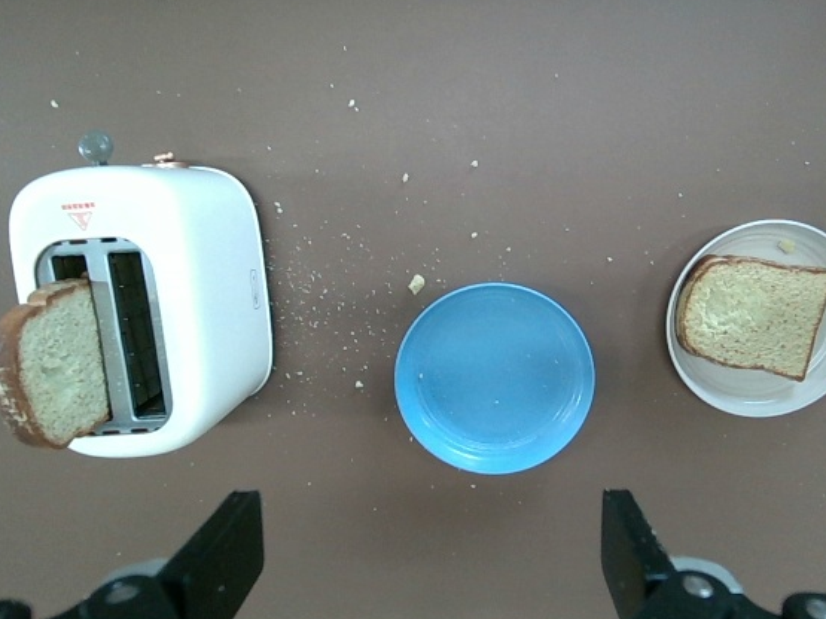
### Turning the camera which way, right or left, would fail to move the toaster toward the centre of the frame?
Options: left | right
right

### Should the operator aim the camera further left or right to frame the toaster in the middle?
Options: right | left
left

